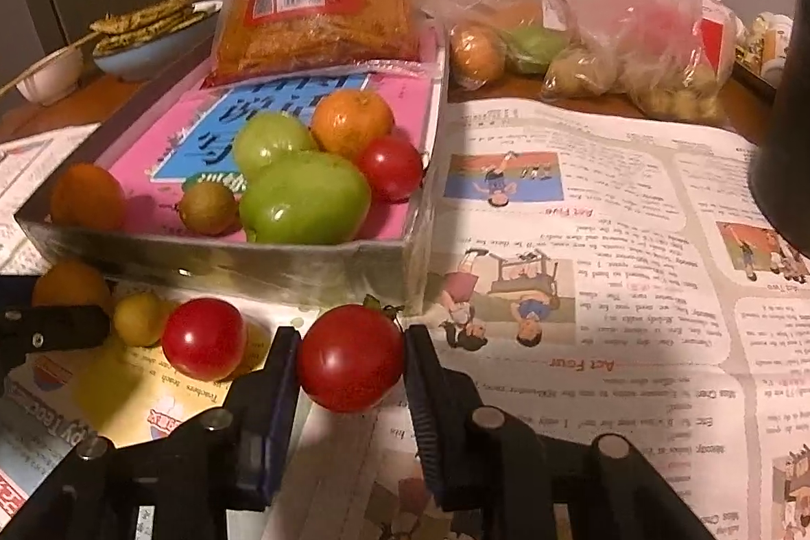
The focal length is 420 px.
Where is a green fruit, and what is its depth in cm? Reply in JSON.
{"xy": [307, 197], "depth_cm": 14.9}
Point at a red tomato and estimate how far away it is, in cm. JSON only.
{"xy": [352, 352], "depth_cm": 10.5}
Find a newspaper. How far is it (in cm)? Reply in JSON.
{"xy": [612, 284], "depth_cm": 15.1}
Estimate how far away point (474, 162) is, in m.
0.226
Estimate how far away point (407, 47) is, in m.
0.300
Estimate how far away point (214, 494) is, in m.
0.062
